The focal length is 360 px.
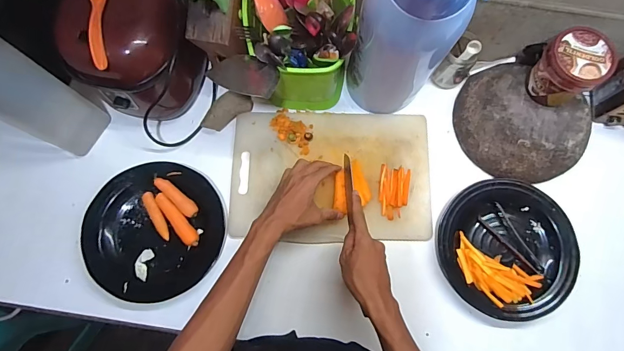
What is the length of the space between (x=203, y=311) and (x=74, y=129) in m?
0.42

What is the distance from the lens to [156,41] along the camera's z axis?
1.799 ft

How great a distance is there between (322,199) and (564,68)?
1.383ft

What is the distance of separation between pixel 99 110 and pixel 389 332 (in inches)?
24.06

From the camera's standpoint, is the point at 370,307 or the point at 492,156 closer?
the point at 370,307

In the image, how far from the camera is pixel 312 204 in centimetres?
55.6

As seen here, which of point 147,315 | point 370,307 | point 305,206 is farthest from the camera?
point 147,315

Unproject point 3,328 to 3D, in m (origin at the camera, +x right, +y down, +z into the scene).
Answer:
(-0.853, 0.424, 1.023)

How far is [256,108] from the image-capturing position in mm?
682

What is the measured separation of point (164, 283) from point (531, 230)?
2.059ft

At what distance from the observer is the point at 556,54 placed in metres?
0.52

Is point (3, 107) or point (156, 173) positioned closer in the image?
point (3, 107)

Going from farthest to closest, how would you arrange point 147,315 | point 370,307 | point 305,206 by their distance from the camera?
point 147,315 > point 305,206 > point 370,307

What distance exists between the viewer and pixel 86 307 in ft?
2.00

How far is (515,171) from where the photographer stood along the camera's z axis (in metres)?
0.61

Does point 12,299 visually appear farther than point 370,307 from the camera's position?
Yes

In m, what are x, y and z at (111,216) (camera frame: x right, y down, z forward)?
(-0.341, 0.071, 0.625)

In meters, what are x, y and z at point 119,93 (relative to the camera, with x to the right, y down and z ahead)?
(-0.305, -0.129, 0.588)

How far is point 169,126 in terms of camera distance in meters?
0.67

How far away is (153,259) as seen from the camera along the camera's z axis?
24.43 inches

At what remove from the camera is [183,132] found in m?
0.68

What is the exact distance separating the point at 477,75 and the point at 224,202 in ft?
1.67

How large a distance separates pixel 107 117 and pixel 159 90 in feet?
0.53
